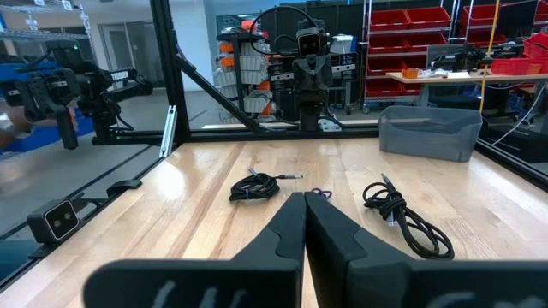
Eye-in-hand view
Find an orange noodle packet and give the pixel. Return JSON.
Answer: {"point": null}
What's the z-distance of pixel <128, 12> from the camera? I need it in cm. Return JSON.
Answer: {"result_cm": 453.8}
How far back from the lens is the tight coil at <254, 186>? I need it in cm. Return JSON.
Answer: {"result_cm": 46.5}
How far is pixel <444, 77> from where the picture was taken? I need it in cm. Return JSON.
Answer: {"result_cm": 226.7}
